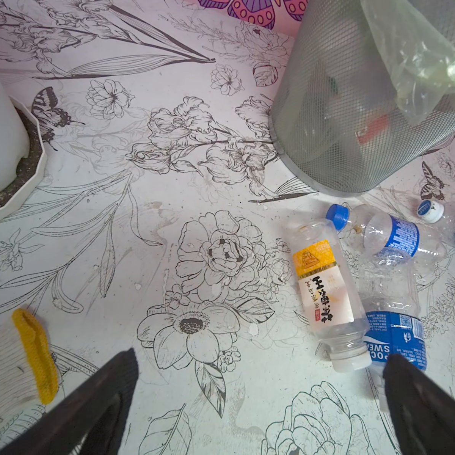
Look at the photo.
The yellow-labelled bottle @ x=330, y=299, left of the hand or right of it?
right

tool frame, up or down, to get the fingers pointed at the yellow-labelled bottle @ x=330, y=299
down

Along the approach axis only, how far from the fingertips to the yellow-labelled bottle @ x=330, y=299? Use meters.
0.150 metres

